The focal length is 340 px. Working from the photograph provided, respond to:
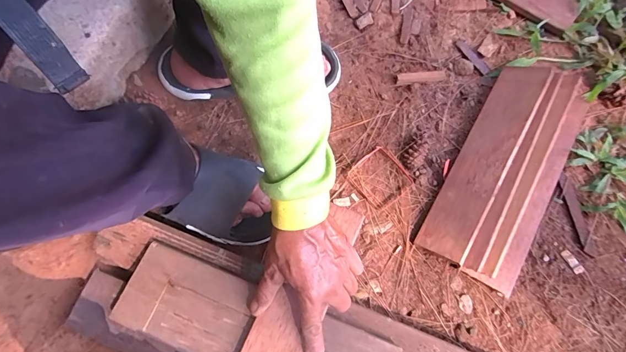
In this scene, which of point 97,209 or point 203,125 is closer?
point 97,209

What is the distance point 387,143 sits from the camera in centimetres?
48.0

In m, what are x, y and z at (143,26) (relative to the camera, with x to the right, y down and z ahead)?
(-0.231, -0.204, 0.474)

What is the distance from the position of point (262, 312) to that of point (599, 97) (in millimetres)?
553

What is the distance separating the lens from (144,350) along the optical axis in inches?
14.99

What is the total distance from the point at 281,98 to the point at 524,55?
0.45 metres

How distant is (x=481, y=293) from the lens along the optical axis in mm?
421

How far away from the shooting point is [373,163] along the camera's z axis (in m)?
0.47

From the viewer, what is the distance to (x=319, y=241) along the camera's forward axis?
32.5cm

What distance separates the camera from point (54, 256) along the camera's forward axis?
1.450 feet

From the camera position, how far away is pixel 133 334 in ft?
1.27

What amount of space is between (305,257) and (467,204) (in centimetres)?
23.2

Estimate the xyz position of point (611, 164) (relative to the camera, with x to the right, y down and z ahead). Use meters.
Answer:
(0.397, -0.016, 0.437)

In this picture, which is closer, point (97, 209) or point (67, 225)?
point (67, 225)

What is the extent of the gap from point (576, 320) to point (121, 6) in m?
0.68

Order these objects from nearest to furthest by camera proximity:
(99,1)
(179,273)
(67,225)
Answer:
(67,225) → (179,273) → (99,1)

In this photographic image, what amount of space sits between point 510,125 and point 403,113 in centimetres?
14.2

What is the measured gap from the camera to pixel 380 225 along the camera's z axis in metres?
0.45

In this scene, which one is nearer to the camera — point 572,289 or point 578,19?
point 572,289

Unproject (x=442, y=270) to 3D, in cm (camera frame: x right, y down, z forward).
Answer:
(16.9, 12.4, 43.4)

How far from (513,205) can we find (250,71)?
1.165 feet

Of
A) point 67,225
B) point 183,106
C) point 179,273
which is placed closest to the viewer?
point 67,225

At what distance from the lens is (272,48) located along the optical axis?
9.12 inches
